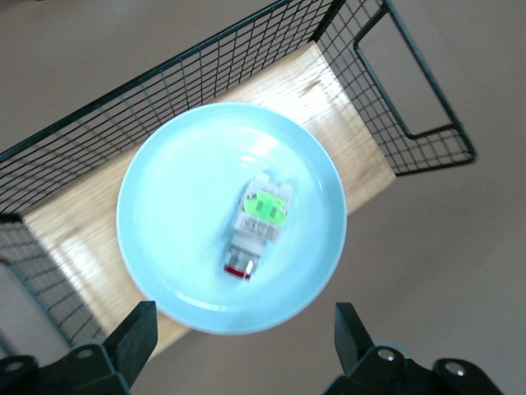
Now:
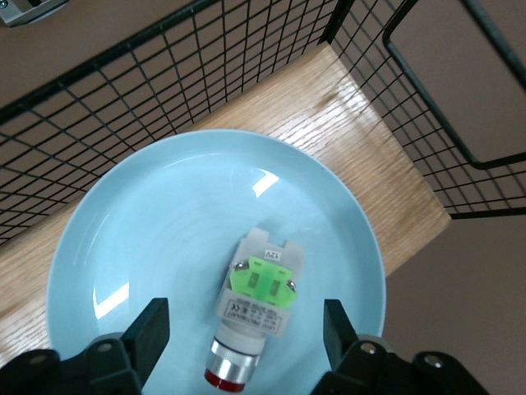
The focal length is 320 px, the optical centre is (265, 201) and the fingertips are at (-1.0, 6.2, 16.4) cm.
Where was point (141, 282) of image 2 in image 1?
[179, 209]
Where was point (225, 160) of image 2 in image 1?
[238, 125]
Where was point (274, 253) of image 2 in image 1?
[273, 190]
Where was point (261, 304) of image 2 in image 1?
[264, 222]
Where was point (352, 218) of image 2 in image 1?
[327, 171]
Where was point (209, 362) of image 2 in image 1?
[227, 260]
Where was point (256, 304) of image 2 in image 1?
[261, 222]
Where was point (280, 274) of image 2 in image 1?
[277, 203]
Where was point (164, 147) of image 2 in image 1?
[197, 114]
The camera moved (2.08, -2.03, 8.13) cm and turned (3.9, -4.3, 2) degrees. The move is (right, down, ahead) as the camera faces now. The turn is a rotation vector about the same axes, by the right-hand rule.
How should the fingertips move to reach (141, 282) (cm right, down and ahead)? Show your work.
In image 1: (179, 209)
Lens distortion: small
Corrected for the turn = (179, 209) rotated by (-3.9, 4.3, -2) degrees = (205, 233)
Shift in x = 205 − 141 = 64 px
Pixels from centre = 205 − 265 = -60 px
Depth = (focal length × move right − pixels from centre × move ahead) / shift = (320 × 2.08 − (-60) × 8.13) / 64 = (665.6 − (-487.8)) / 64 = 1153.4 / 64 = 18.0 cm
Right of the camera = (x − centre x) × depth / focal length = (141 − 265) × 18.0 / 320 = -7.0 cm
Down from the camera = (y − centre y) × depth / focal length = (282 − 201) × 18.0 / 320 = 4.6 cm
Offset = (right, down, depth) − fingertips = (-7.0, 4.6, 18.0) − (-1.0, 6.2, 16.4) = (-6.0, -1.6, 1.6) cm
Between the fingers? no
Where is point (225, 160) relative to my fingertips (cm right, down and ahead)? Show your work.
In image 1: (238, 125)
Lens distortion: small
Corrected for the turn = (238, 125) rotated by (-3.9, 4.3, -2) degrees = (260, 148)
Shift in x = 260 − 225 = 35 px
Pixels from centre = 260 − 265 = -5 px
Depth = (focal length × move right − pixels from centre × move ahead) / shift = (320 × 2.08 − (-5) × 8.13) / 35 = (665.6 − (-40.65)) / 35 = 706.25 / 35 = 20.2 cm
Right of the camera = (x − centre x) × depth / focal length = (225 − 265) × 20.2 / 320 = -2.5 cm
Down from the camera = (y − centre y) × depth / focal length = (160 − 201) × 20.2 / 320 = -2.6 cm
Offset = (right, down, depth) − fingertips = (-2.5, -2.6, 20.2) − (-1.0, 6.2, 16.4) = (-1.5, -8.8, 3.8) cm
Between the fingers? no
